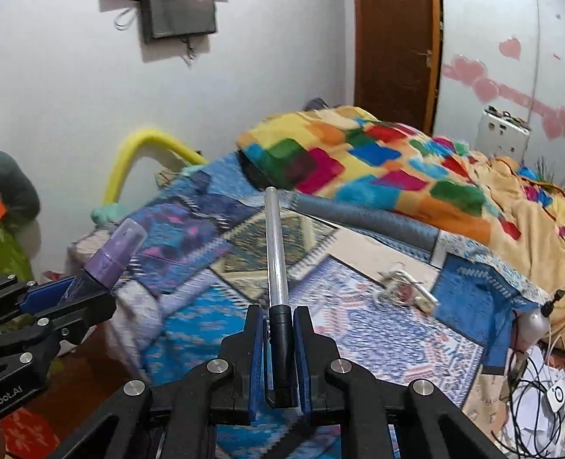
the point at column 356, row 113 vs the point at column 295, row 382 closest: the point at column 295, row 382
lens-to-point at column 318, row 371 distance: 7.6 cm
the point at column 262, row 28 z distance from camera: 140.1 cm
